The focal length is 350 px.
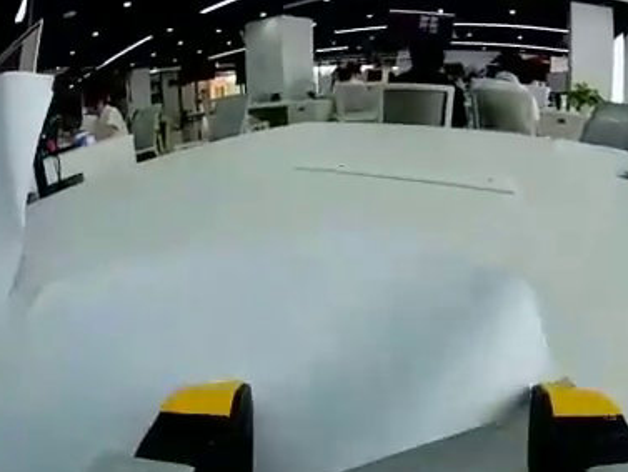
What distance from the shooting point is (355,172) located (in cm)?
44.8

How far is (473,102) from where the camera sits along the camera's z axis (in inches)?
82.46

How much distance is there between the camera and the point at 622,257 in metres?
0.181

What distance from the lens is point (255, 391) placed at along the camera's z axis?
0.437 feet

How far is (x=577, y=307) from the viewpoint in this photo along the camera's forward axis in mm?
147

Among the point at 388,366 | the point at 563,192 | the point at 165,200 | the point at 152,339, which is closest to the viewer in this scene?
the point at 388,366

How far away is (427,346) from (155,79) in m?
7.019

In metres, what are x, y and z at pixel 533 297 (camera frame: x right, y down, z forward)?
(0.119, 0.035, 0.163)

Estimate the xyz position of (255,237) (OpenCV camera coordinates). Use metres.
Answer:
(-0.048, 0.001, 0.282)

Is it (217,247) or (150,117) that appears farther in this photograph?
(150,117)

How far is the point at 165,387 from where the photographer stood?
13.6cm

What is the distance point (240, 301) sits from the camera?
0.198 m

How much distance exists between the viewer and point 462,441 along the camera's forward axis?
9.7cm

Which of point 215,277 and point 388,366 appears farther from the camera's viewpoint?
point 215,277

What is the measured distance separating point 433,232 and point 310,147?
46.0cm

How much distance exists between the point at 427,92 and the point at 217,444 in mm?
1965

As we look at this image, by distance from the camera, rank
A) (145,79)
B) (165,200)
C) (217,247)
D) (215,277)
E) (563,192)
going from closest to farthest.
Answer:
1. (215,277)
2. (217,247)
3. (563,192)
4. (165,200)
5. (145,79)

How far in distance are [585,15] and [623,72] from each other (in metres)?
1.865

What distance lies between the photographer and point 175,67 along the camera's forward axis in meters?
5.553

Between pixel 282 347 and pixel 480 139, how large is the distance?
0.709 m

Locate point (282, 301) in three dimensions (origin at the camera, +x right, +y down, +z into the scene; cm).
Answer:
(-1.8, 3.6, 19.4)

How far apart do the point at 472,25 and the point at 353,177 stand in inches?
239.76

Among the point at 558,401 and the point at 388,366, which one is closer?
the point at 558,401
